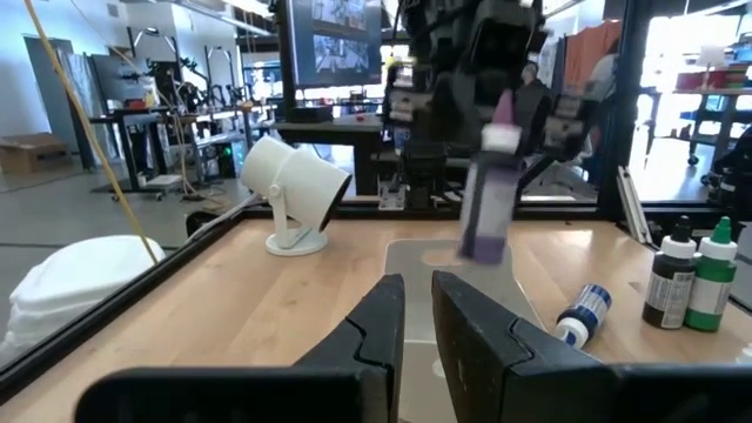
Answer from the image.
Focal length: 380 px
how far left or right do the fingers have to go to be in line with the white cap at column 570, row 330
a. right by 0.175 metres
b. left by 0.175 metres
a
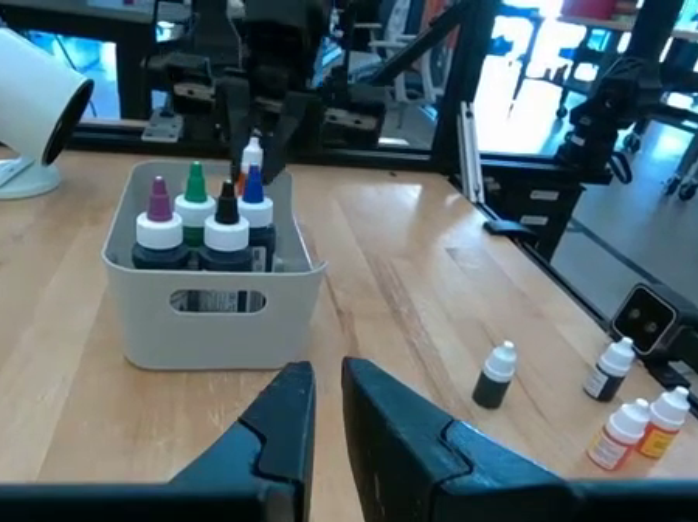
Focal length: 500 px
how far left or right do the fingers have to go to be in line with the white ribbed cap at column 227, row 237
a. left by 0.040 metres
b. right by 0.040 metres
a
